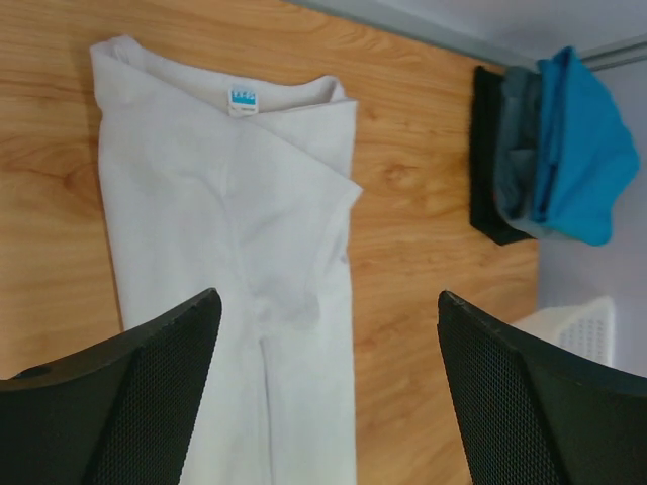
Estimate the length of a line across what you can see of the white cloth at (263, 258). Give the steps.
Actual size ≈ 21.3 cm
Edge pixels: (114, 267), (345, 254)
Apparent size = √((345 − 114)² + (267 − 254)²) = 231 px
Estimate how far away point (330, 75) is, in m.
0.382
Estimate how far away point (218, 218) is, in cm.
32.4
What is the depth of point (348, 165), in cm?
40.0
